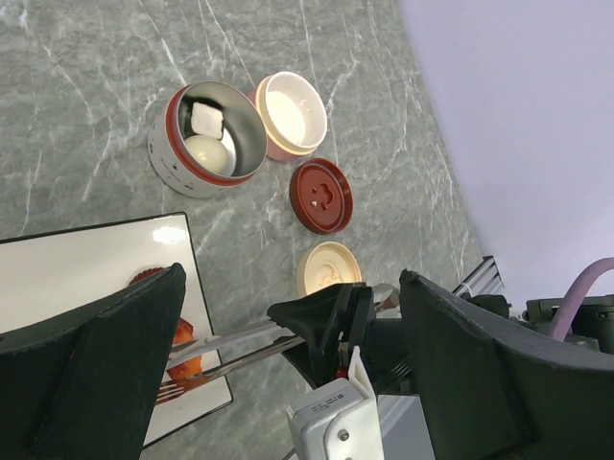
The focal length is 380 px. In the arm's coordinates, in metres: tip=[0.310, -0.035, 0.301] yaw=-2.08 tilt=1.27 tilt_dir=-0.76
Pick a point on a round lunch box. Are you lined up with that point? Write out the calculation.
Round lunch box: pixel (171, 158)
Where the gripper would land if lowered vertically: (110, 315)
Gap right in the image ~ 0.019 m
Gap up in the image ~ 0.154 m
Image right, in the arm's axes = (cos(yaw), sin(yaw)) = (cos(-2.08), sin(-2.08)) = (-0.487, -0.873)
Image up, in the arm's axes = (-sin(yaw), cos(yaw)) = (0.873, -0.487)
Move = gap right * image right + gap up * image up = 0.019 * (-0.487, -0.873) + 0.154 * (0.873, -0.487) = (0.125, -0.092) m
New position = tip + move = (0.310, -0.035) + (0.125, -0.092) = (0.435, -0.127) m
Length of the move = sqrt(0.125**2 + (-0.092)**2) = 0.155 m
Lined up (within 0.02 m)? 0.155 >= 0.02, so no
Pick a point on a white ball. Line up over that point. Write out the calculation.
White ball: pixel (206, 152)
Where the gripper would land if lowered vertically: (110, 315)
Gap right in the image ~ 0.056 m
Gap up in the image ~ 0.173 m
Image right, in the arm's axes = (cos(yaw), sin(yaw)) = (cos(-2.08), sin(-2.08)) = (-0.487, -0.873)
Image up, in the arm's axes = (-sin(yaw), cos(yaw)) = (0.873, -0.487)
Move = gap right * image right + gap up * image up = 0.056 * (-0.487, -0.873) + 0.173 * (0.873, -0.487) = (0.124, -0.133) m
New position = tip + move = (0.310, -0.035) + (0.124, -0.133) = (0.434, -0.168) m
Length of the move = sqrt(0.124**2 + (-0.133)**2) = 0.182 m
Lined up already (within 0.02 m)? 0.182 >= 0.02, so no
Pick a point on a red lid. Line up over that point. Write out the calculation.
Red lid: pixel (321, 195)
Where the gripper would land if lowered vertically: (110, 315)
Gap right in the image ~ 0.269 m
Gap up in the image ~ 0.199 m
Image right, in the arm's axes = (cos(yaw), sin(yaw)) = (cos(-2.08), sin(-2.08)) = (-0.487, -0.873)
Image up, in the arm's axes = (-sin(yaw), cos(yaw)) = (0.873, -0.487)
Move = gap right * image right + gap up * image up = 0.269 * (-0.487, -0.873) + 0.199 * (0.873, -0.487) = (0.043, -0.332) m
New position = tip + move = (0.310, -0.035) + (0.043, -0.332) = (0.353, -0.367) m
Length of the move = sqrt(0.043**2 + (-0.332)**2) = 0.335 m
Lined up already (within 0.02 m)? 0.335 >= 0.02, so no
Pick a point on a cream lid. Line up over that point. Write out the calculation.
Cream lid: pixel (328, 269)
Where the gripper would land if lowered vertically: (110, 315)
Gap right in the image ~ 0.288 m
Gap up in the image ~ 0.086 m
Image right, in the arm's axes = (cos(yaw), sin(yaw)) = (cos(-2.08), sin(-2.08)) = (-0.487, -0.873)
Image up, in the arm's axes = (-sin(yaw), cos(yaw)) = (0.873, -0.487)
Move = gap right * image right + gap up * image up = 0.288 * (-0.487, -0.873) + 0.086 * (0.873, -0.487) = (-0.065, -0.293) m
New position = tip + move = (0.310, -0.035) + (-0.065, -0.293) = (0.245, -0.328) m
Length of the move = sqrt((-0.065)**2 + (-0.293)**2) = 0.300 m
Lined up already (within 0.02 m)? 0.300 >= 0.02, so no
